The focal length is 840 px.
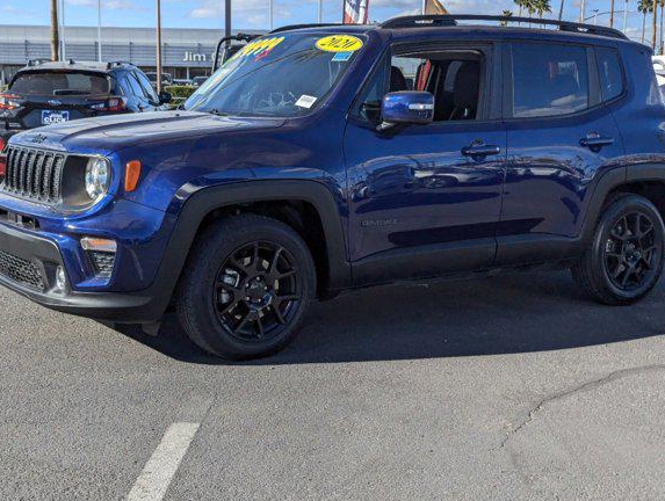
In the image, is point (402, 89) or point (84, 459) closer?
point (84, 459)

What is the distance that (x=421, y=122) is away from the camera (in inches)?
187

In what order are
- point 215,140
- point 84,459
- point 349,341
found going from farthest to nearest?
point 349,341
point 215,140
point 84,459

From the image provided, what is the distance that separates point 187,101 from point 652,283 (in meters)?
3.59

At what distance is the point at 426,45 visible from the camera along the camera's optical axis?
516 cm

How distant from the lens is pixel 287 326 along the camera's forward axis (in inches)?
185

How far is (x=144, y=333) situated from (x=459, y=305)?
2.23m

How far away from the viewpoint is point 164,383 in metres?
4.32

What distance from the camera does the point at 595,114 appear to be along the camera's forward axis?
5.69m

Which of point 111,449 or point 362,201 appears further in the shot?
point 362,201

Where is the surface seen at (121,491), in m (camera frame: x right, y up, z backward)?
(-0.80, -0.91, -3.19)

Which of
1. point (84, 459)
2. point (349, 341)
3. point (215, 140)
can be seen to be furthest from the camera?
point (349, 341)

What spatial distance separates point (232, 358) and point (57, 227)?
3.81ft

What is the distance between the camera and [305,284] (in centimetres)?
471

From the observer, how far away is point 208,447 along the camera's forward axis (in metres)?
3.58

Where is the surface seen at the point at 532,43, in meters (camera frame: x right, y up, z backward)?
(1.32, 1.37, -5.50)

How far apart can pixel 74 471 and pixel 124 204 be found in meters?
1.35

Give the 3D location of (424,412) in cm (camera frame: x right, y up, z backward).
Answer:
(44, -77, -400)

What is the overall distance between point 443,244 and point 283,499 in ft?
7.58

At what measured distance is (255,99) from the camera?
514 cm

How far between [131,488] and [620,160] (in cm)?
403

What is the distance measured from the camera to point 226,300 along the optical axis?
4542 mm

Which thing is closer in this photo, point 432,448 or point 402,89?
point 432,448
